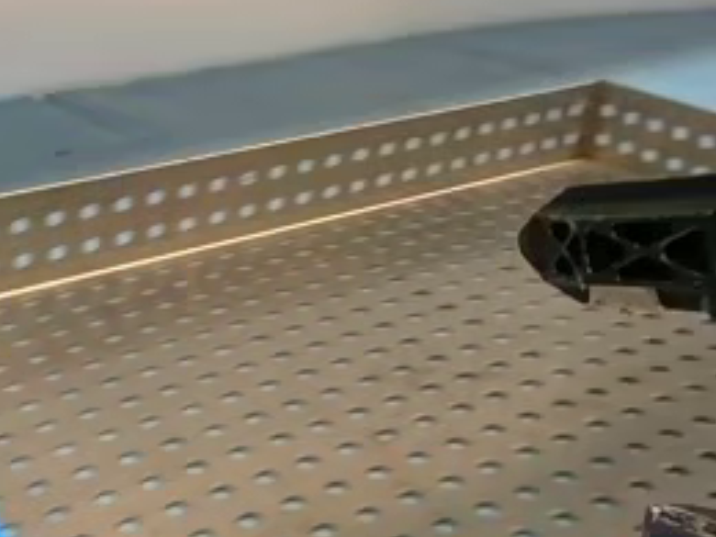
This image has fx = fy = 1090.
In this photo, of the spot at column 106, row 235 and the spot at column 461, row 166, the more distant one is the spot at column 461, row 166.
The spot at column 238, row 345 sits 37 centimeters from the camera.
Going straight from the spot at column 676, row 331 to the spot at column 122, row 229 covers 20 centimeters.
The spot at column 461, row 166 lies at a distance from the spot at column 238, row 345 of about 18 centimeters.
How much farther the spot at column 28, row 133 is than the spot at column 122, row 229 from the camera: 13 centimeters.
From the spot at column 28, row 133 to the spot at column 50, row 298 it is 18 centimeters.
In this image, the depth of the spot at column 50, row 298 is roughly 39 centimeters.
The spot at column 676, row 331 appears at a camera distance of 40 centimeters.
